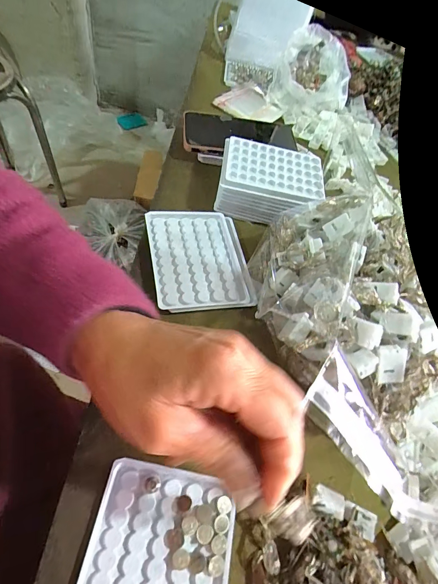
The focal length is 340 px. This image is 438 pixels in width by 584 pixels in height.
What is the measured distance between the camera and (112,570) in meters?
0.218

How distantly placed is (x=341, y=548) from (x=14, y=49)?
2115 mm

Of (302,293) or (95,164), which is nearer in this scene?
(302,293)

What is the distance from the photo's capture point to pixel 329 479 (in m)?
0.279

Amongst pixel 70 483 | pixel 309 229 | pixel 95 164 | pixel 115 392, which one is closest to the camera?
pixel 115 392

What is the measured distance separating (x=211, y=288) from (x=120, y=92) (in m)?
1.900

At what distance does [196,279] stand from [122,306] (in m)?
0.155

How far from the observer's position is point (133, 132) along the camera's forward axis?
1.796m

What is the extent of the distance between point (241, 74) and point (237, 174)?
380mm

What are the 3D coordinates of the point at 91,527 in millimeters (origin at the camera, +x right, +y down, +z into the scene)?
(-88, 163, 234)

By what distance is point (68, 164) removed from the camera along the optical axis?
1636 mm

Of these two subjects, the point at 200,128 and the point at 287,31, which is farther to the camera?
the point at 287,31

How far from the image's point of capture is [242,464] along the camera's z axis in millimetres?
174

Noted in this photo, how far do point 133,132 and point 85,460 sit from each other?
1.860 meters

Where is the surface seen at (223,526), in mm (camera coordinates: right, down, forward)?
(3, 165, 237)

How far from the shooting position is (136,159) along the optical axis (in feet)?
5.637

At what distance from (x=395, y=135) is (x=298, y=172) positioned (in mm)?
309

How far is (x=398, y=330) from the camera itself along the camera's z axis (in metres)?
0.257

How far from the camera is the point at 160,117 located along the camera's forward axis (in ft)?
6.069

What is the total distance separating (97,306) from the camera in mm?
196

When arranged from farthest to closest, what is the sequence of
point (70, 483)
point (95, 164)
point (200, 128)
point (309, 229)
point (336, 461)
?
1. point (95, 164)
2. point (200, 128)
3. point (309, 229)
4. point (336, 461)
5. point (70, 483)

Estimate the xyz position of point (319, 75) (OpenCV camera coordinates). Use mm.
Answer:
(171, -369, 576)

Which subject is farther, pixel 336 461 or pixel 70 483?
pixel 336 461
